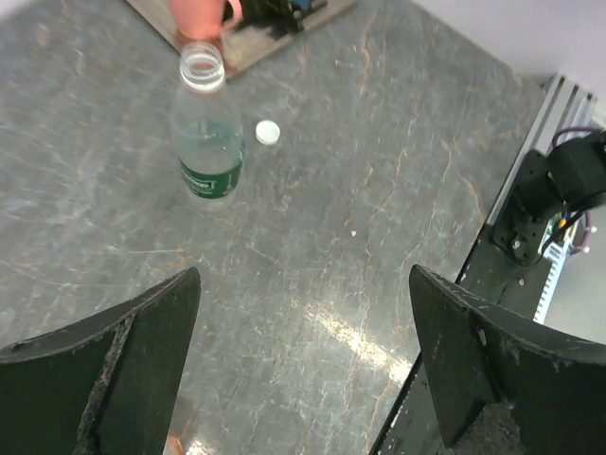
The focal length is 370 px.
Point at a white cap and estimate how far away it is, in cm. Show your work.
Position in the image: (268, 130)
Endpoints: (267, 120), (267, 144)
Span in the image = 144 - 120 = 24 px
Physical span: about 3.5 cm
Depth = focal length * physical span / span in the image = 370 * 3.5 / 24 = 54.0 cm
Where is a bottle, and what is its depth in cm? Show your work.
Position in the image: (204, 113)
Endpoints: (170, 129), (241, 121)
Span in the image = sqrt((241 - 170)^2 + (129 - 121)^2) = 71 px
Physical span: about 6.1 cm
Depth = focal length * physical span / span in the image = 370 * 6.1 / 71 = 31.8 cm
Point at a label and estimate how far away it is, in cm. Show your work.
Position in the image: (204, 185)
Endpoints: (187, 183), (241, 167)
Span in the image = sqrt((241 - 187)^2 + (183 - 167)^2) = 56 px
Physical span: about 6.0 cm
Depth = focal length * physical span / span in the image = 370 * 6.0 / 56 = 39.6 cm
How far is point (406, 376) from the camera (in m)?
0.443
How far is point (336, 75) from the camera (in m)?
0.581
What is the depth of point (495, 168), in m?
0.583
